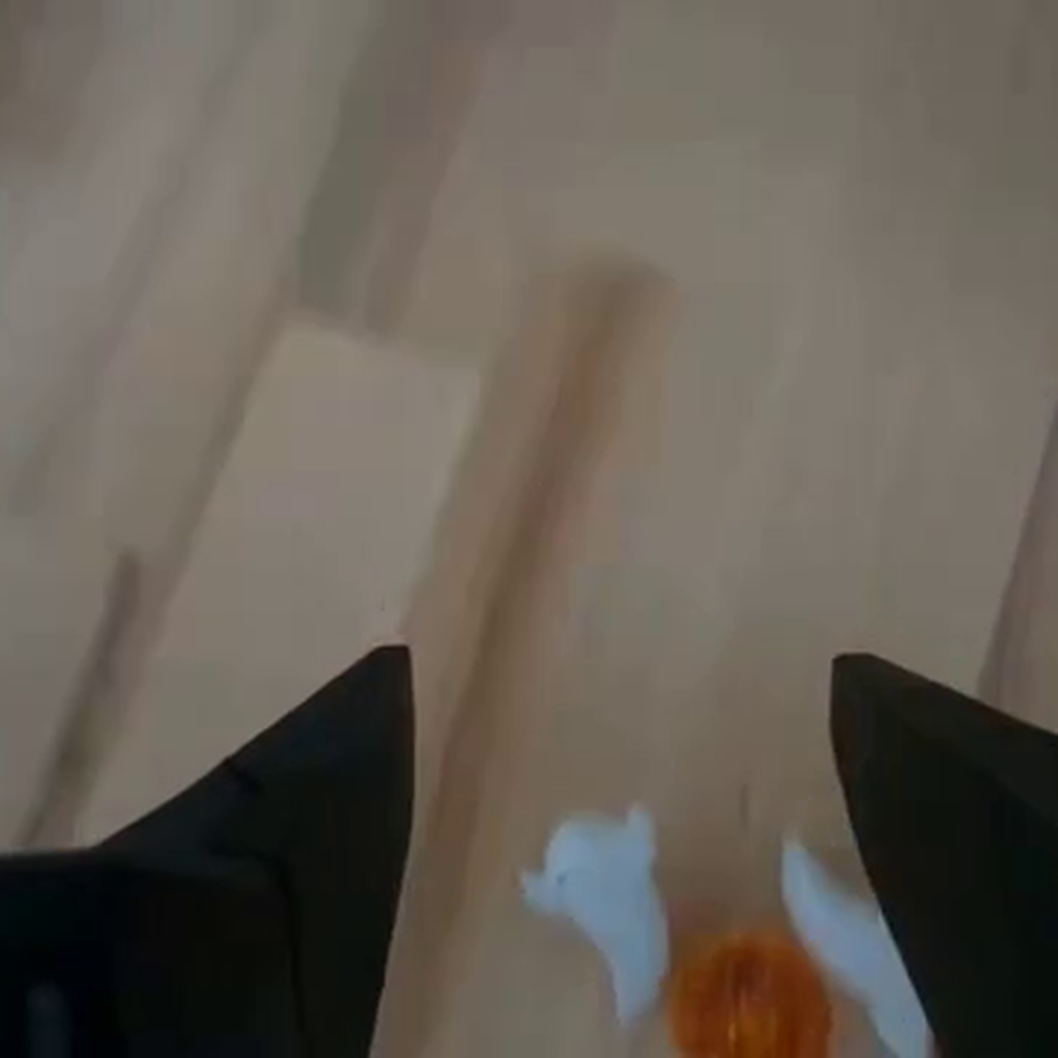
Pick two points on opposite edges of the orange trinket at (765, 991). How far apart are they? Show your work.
Actual size ≈ 2.4 cm
Edge pixels: (668, 991), (827, 991)
Size in pixels = 827 − 668 = 159 px
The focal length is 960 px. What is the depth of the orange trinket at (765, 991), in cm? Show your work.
Depth = focal length × actual size ÷ size in pixels = 960 × 2.4 ÷ 159 = 14.5 cm
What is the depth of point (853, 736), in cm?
10.1
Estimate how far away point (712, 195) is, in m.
0.168
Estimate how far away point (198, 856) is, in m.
0.060
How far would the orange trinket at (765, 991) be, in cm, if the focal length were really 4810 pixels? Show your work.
Depth = focal length × actual size ÷ size in pixels = 4810 × 2.4 ÷ 159 = 72.6 cm
